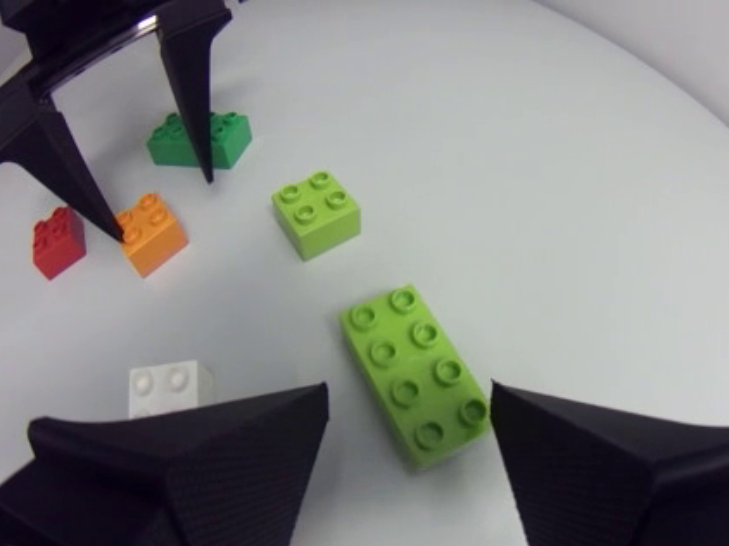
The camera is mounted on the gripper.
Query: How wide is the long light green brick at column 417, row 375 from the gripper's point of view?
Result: 3.2 centimetres.
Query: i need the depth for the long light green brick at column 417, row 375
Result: 13.4 centimetres.
